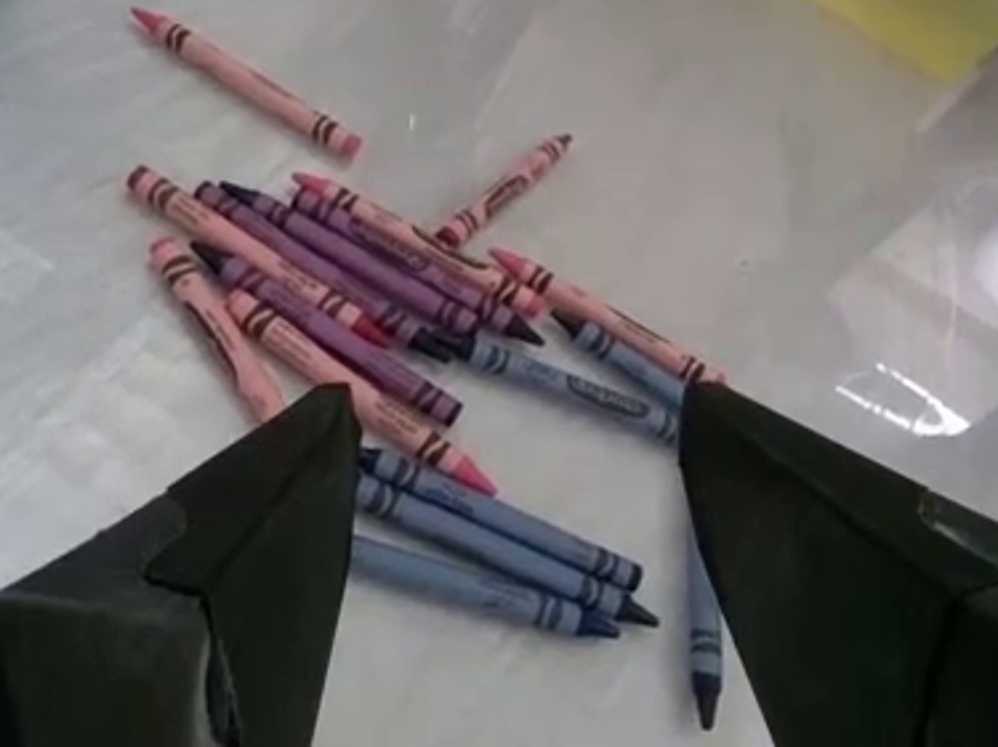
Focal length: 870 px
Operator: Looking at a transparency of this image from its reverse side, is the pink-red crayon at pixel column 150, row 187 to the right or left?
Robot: right
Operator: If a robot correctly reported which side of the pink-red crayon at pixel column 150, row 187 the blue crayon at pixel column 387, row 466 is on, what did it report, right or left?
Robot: right
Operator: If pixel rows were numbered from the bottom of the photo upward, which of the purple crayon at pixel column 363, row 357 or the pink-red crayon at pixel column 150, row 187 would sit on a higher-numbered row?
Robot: the pink-red crayon
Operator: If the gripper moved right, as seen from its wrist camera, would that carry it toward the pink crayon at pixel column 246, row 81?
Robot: no
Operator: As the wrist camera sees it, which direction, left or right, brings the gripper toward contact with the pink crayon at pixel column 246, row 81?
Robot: left
